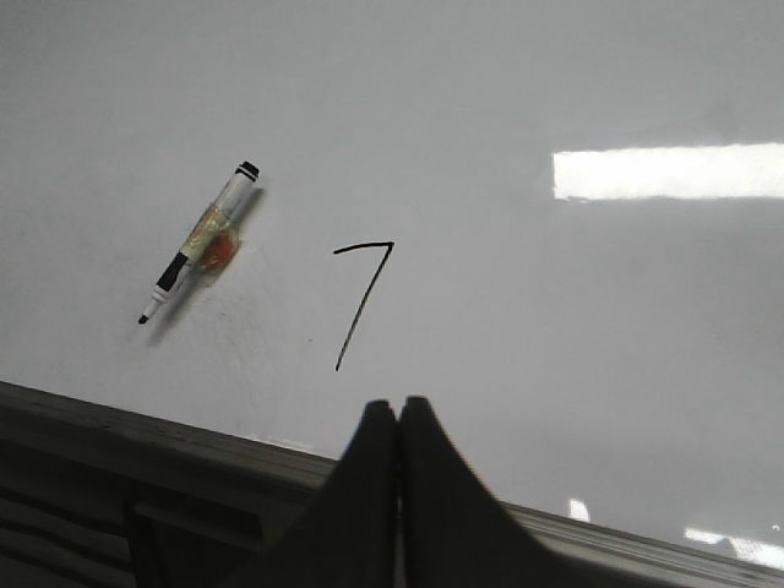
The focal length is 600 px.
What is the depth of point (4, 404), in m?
0.480
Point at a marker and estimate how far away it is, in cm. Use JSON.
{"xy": [216, 219], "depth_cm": 42.8}
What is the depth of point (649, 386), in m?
0.308
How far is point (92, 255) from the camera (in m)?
0.502
